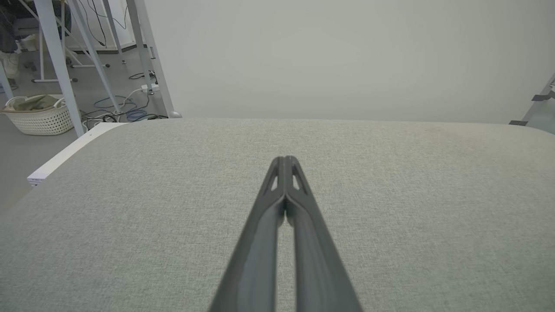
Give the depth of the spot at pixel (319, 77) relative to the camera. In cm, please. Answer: ~62.8 cm
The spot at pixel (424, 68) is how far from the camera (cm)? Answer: ~58.4 cm
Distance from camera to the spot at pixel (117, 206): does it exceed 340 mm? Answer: Nope
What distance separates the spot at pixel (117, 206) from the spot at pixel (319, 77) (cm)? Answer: ~57.0 cm
